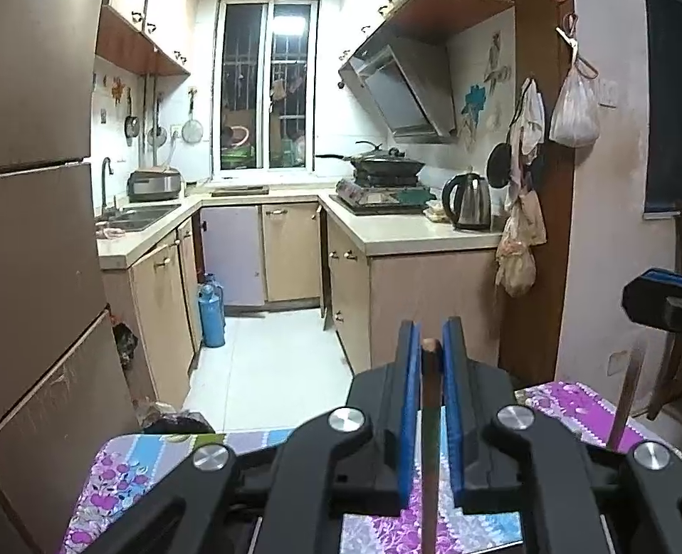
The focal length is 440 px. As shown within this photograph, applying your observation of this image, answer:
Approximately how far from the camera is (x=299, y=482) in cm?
6.8

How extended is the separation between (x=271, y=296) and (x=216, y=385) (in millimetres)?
988

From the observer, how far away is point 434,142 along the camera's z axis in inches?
81.84

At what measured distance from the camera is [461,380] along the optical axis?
91 millimetres

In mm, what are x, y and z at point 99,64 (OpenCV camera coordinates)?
(-1423, -1099, 1966)

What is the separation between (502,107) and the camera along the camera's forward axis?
58.10 inches

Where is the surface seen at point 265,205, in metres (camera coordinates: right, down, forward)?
(-0.487, -0.444, 2.749)

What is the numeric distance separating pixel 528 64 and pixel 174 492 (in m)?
1.501

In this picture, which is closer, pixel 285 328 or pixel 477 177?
pixel 477 177

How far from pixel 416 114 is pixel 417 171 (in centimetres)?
31.5

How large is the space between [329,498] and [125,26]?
2016 mm

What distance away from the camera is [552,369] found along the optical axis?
134.4 centimetres

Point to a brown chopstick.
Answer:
[428,505]

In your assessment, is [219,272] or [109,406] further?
[219,272]

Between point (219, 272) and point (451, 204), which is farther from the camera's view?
point (219, 272)

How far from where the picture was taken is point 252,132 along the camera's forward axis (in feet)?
10.315

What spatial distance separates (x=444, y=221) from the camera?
1.727 m

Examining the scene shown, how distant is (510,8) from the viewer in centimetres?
131.1
